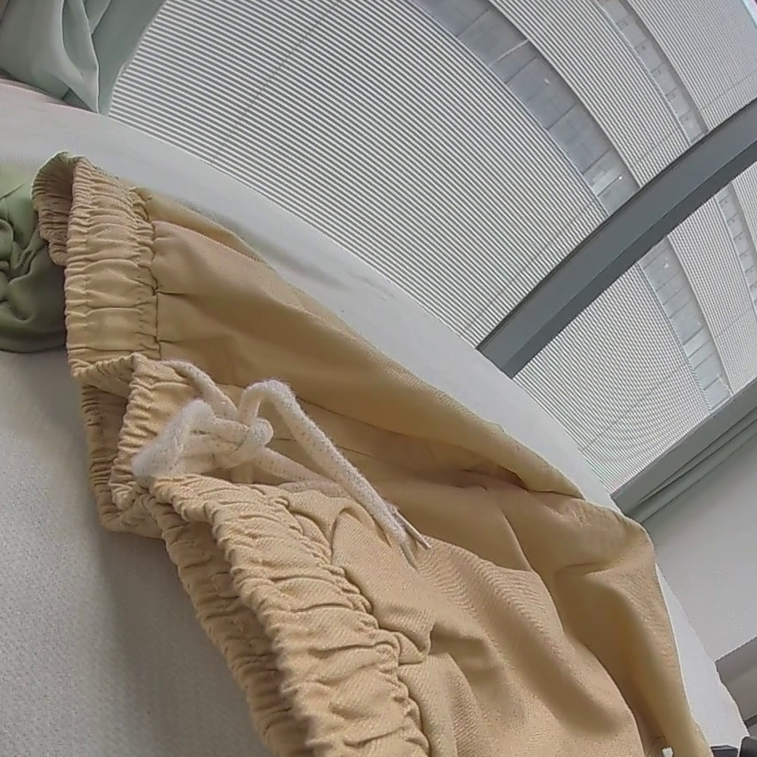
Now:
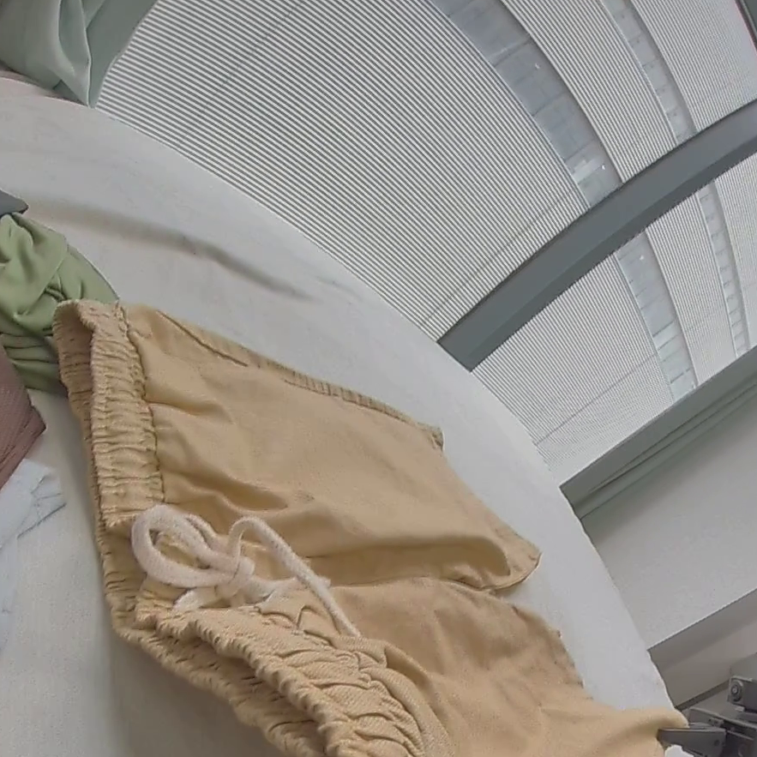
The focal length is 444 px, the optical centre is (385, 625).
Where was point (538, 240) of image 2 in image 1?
[564, 247]
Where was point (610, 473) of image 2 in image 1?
[652, 487]
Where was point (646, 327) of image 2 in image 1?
[676, 335]
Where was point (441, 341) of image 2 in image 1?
[476, 348]
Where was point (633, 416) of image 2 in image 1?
[671, 427]
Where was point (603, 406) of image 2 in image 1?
[640, 418]
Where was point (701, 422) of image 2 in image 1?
[741, 428]
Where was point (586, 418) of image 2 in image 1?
[623, 432]
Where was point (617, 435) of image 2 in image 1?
[656, 447]
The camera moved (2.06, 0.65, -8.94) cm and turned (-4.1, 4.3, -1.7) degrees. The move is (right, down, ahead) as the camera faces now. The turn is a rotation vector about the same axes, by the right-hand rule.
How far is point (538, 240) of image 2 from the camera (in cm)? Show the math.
Same point in image 1: (564, 247)
Lens distortion: too large to triangulate
Estimated depth ≈ 108.5 cm
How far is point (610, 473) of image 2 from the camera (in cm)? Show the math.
Same point in image 1: (652, 487)
Lens distortion: too large to triangulate
Estimated depth ≈ 187.3 cm
